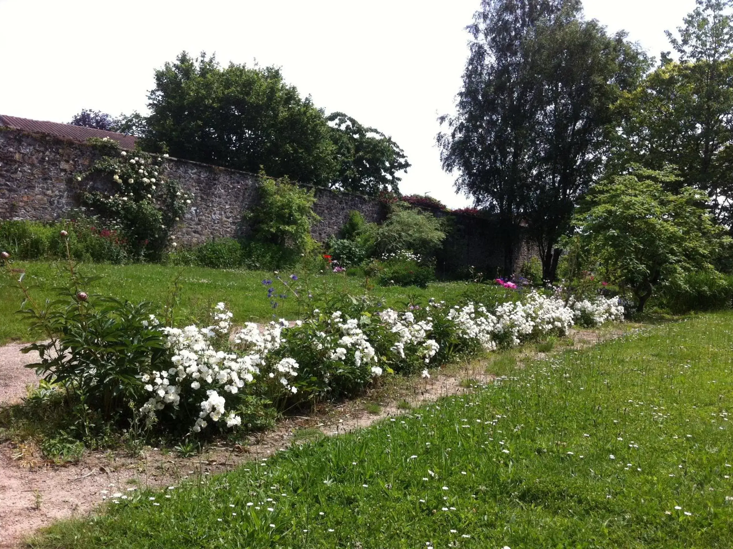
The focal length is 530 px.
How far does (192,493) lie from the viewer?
8.89ft

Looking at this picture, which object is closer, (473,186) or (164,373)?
(164,373)

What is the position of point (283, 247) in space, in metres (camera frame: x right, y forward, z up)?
(-2.38, 15.10, 0.77)

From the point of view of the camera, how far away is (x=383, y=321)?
5867 millimetres

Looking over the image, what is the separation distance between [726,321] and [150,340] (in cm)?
1195

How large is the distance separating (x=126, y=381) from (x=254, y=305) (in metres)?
4.86

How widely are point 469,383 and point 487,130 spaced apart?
705 inches

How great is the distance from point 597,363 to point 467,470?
3842mm

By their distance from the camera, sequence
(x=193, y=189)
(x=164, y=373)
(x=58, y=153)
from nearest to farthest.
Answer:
(x=164, y=373) → (x=58, y=153) → (x=193, y=189)

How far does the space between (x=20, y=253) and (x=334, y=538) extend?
10.1 m

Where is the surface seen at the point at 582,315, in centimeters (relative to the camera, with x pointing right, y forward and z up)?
(434, 1060, -82)

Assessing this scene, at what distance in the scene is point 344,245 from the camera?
16.9 m

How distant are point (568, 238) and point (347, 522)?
1196 centimetres

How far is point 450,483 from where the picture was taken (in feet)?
9.57

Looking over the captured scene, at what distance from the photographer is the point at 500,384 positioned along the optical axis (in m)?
5.26

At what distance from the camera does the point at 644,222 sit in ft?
40.6

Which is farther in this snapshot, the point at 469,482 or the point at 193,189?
the point at 193,189

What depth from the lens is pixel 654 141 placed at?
752 inches

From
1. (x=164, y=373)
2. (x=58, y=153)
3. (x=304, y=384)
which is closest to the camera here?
(x=164, y=373)

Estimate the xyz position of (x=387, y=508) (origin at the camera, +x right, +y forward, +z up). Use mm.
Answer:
(108, 2641, -1174)

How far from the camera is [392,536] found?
2.43m

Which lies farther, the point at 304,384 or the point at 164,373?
the point at 304,384

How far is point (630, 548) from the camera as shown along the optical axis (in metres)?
2.35
